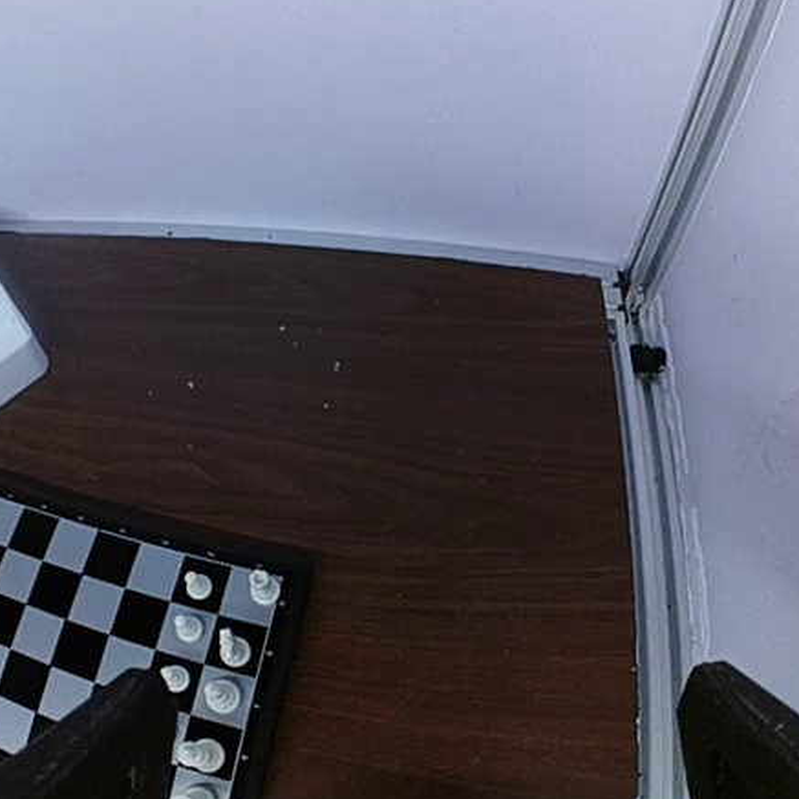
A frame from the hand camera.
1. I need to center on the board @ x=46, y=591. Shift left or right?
Left.
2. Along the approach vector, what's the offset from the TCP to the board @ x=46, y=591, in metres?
0.186 m.
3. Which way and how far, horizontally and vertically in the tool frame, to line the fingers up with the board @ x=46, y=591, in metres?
0.238 m to the left / 0.167 m down.
